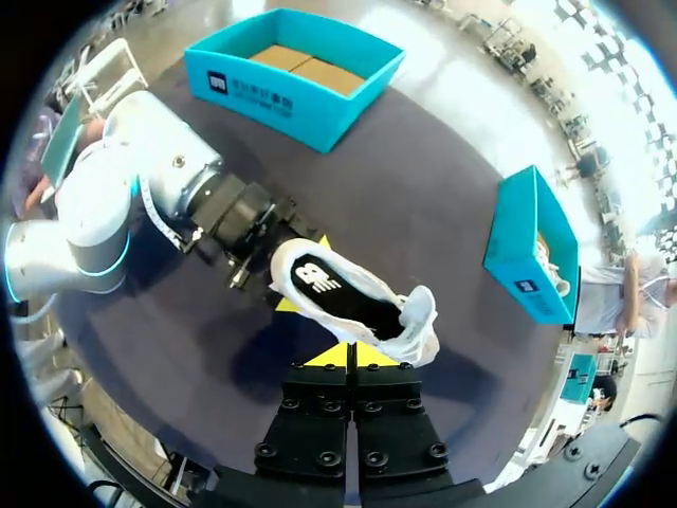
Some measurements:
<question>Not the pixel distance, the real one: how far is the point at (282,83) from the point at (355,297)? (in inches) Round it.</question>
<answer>approx. 13 in</answer>
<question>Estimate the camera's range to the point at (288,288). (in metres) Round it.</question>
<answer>approx. 0.23 m</answer>
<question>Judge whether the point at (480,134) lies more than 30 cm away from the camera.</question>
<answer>yes</answer>
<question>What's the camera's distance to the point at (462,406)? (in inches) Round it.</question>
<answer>approx. 15 in</answer>
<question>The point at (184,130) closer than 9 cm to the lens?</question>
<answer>no</answer>
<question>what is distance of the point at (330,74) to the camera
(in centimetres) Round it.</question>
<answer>approx. 40 cm</answer>
